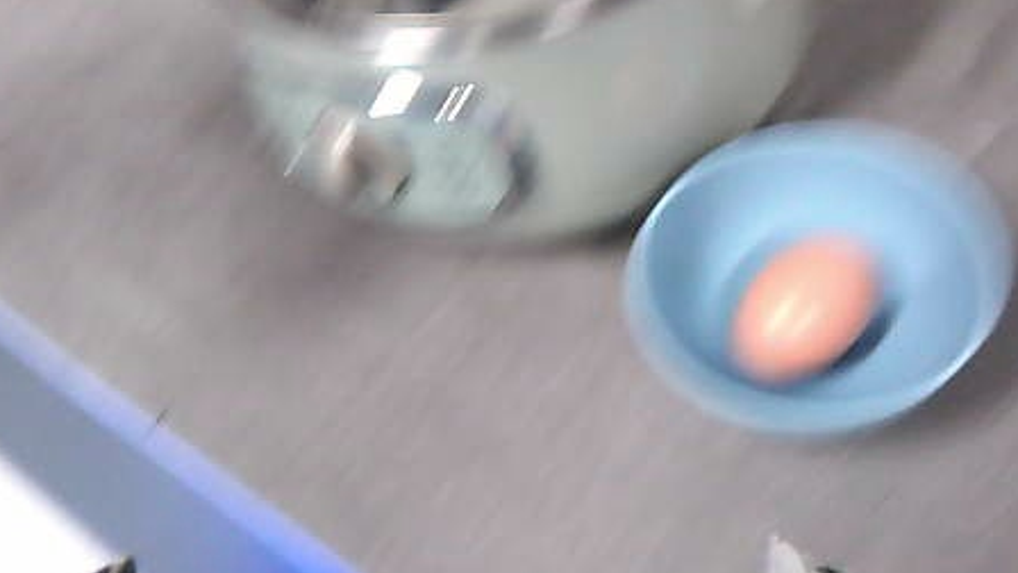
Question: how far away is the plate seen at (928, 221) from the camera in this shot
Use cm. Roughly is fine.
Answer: 37 centimetres.

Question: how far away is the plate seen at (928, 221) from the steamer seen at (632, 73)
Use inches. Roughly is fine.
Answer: 5 inches.

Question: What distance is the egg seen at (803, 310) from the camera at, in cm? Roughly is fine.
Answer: 36 centimetres.

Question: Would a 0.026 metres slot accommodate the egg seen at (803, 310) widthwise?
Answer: No.

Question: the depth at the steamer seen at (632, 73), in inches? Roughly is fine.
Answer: 14 inches.

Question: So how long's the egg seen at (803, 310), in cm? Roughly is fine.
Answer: 6 centimetres.

